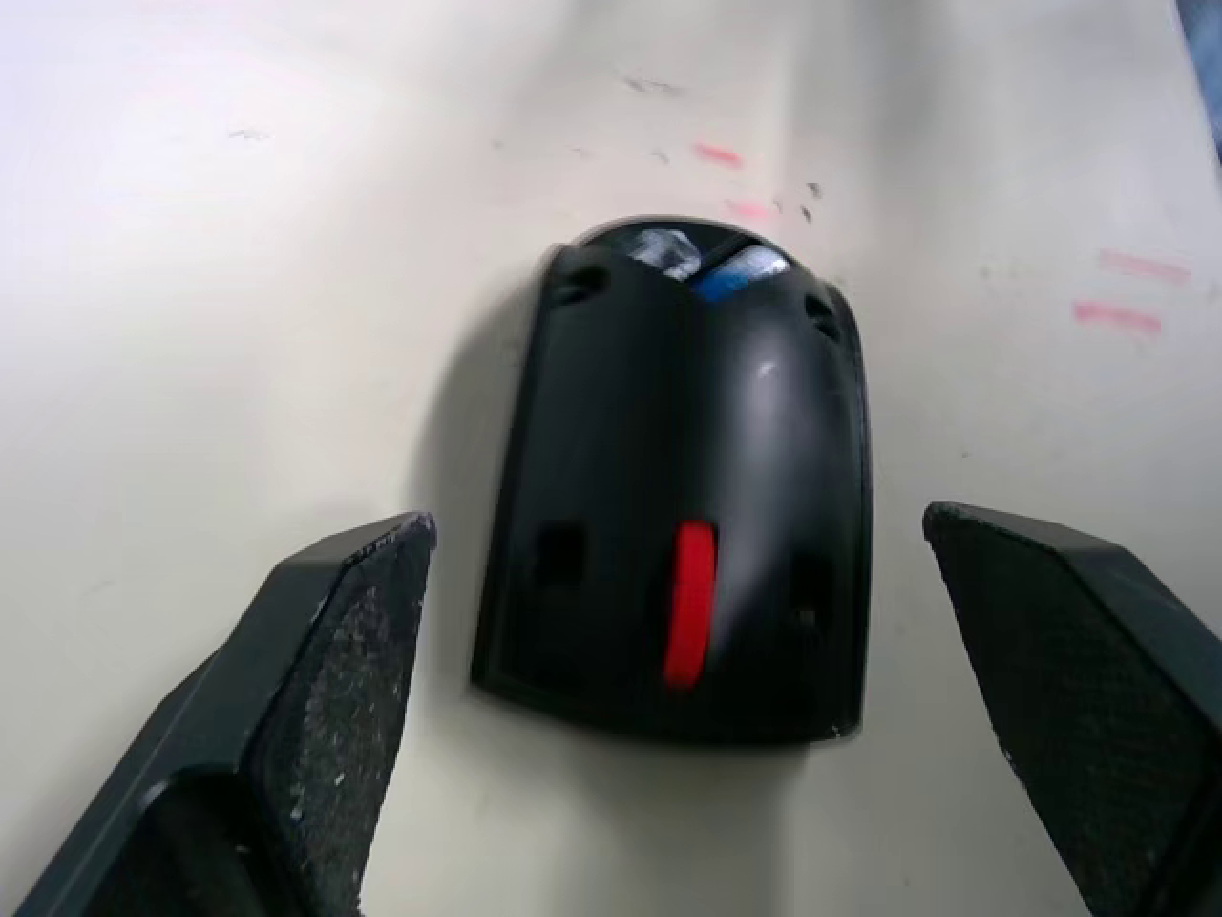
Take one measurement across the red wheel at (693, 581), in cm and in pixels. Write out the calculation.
True span: about 2.4 cm
Opposite edges: (683, 689), (699, 521)
Span in the image = sqrt((699 - 683)^2 + (689 - 521)^2) = 169 px
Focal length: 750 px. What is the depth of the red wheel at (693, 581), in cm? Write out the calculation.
Distance from the camera = focal length * true span / span in the image = 750 * 2.4 / 169 = 10.7 cm
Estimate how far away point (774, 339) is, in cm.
13.2
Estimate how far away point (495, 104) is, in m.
0.199
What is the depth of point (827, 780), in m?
0.118
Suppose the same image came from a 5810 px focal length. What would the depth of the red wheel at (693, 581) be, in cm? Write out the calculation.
Distance from the camera = focal length * true span / span in the image = 5810 * 2.4 / 169 = 82.5 cm
